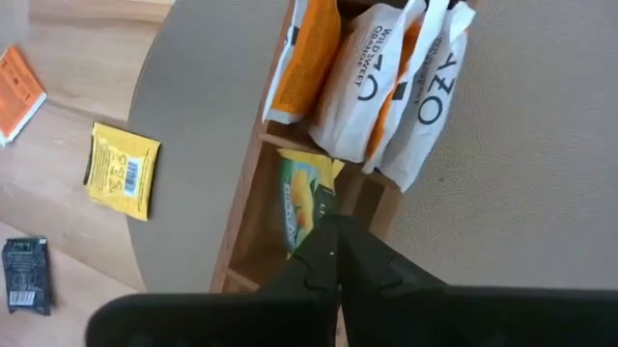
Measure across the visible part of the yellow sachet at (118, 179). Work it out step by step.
Real span ≈ 6.4 cm
Edge pixels: (114, 208), (127, 132)
Apparent span = sqrt((127 - 114)^2 + (208 - 132)^2) = 77 px
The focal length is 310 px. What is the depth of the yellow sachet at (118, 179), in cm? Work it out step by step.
Depth = focal length * real span / apparent span = 310 * 6.4 / 77 = 25.8 cm
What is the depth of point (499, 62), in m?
0.160
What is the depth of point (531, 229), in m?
0.161
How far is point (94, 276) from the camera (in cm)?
28.1
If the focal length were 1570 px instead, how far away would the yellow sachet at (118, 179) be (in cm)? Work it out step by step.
Depth = focal length * real span / apparent span = 1570 * 6.4 / 77 = 130.5 cm
